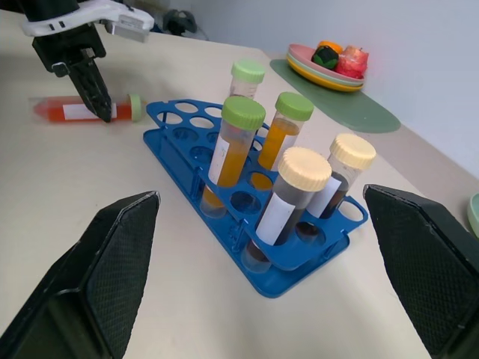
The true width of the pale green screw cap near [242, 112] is 1.3 inches.
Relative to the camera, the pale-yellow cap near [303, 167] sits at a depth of 7.3 inches.
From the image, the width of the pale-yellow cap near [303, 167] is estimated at 1.2 inches.
